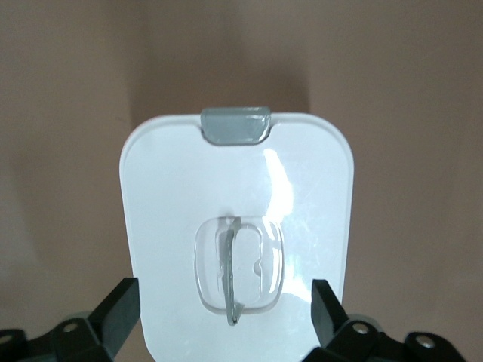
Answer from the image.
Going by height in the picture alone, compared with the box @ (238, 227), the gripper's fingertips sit lower.
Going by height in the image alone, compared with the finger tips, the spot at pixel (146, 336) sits lower.
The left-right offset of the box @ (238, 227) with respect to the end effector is 0.2in to the right.
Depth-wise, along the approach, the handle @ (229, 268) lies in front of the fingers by 5.7in.
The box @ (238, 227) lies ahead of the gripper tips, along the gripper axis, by 5.7in.
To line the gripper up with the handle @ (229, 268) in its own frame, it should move 0.2in to the left and 1.6in down.
